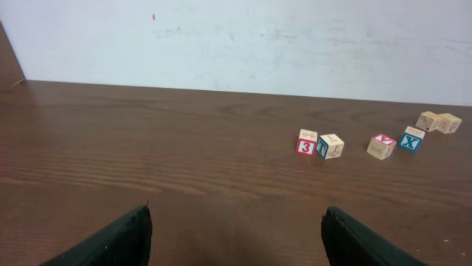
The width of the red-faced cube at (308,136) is 2.8 cm.
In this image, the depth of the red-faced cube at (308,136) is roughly 39.8 cm.
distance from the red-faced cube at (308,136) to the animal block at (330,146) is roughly 3.8 cm
